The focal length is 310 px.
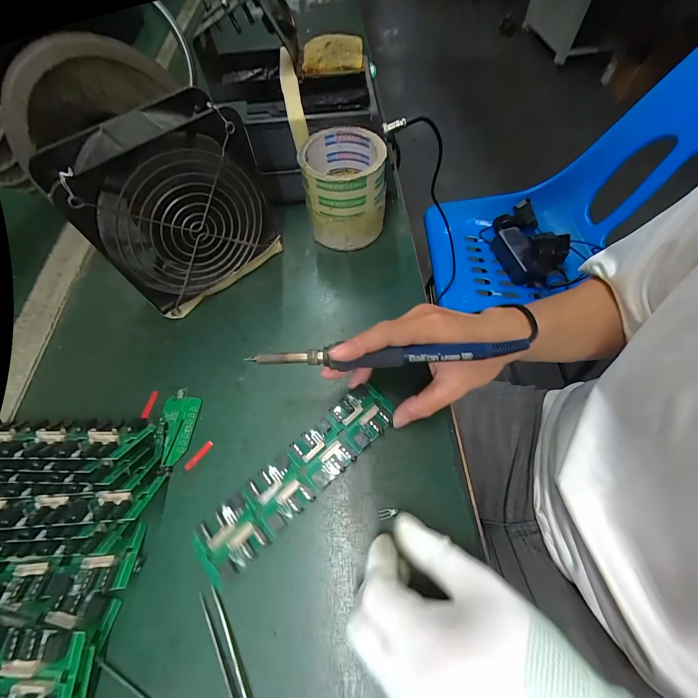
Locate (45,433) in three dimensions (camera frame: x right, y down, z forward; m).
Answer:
(-0.233, 0.065, 0.237)

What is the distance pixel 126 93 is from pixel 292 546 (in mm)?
464

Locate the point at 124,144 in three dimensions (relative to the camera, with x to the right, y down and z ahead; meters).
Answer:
(-0.160, -0.146, 0.220)

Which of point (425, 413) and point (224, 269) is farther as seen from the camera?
point (224, 269)

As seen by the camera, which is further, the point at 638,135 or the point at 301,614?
the point at 638,135

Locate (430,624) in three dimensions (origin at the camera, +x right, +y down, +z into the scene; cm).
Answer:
(3.8, 13.0, 14.5)

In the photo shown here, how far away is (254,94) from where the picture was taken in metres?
0.321

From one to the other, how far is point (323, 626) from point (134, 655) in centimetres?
12.5

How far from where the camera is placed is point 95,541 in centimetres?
21.2

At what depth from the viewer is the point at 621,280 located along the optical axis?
29.0 centimetres

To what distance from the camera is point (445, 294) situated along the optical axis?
67.7 centimetres

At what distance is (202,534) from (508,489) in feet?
1.157

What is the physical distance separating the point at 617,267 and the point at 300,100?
13.86 inches

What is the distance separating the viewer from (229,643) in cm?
20.0

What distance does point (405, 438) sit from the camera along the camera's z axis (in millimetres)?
262

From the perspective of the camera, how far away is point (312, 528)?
23.1 centimetres

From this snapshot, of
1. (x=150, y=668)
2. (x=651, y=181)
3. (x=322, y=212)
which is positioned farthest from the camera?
(x=651, y=181)

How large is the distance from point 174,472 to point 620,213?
92.2 centimetres

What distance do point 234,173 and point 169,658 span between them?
1.198ft

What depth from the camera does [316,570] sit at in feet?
0.719

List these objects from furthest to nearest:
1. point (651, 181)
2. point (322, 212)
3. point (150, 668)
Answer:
point (651, 181)
point (322, 212)
point (150, 668)

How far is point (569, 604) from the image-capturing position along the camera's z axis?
1.108 ft

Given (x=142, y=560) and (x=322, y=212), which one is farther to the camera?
(x=322, y=212)
